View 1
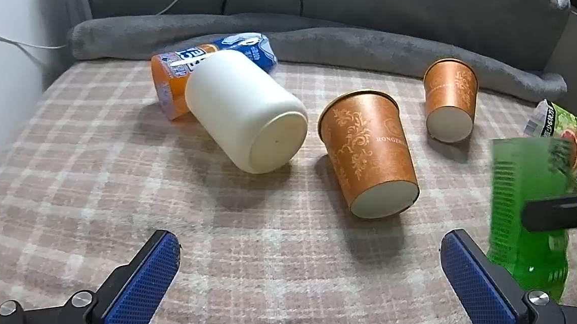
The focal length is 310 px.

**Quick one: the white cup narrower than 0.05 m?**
No

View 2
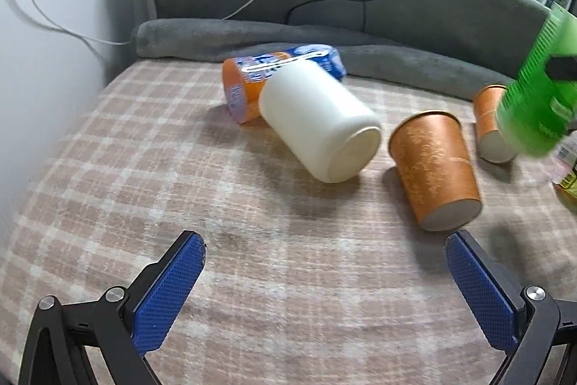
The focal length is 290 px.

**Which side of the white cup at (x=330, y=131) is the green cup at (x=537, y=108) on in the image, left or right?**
right

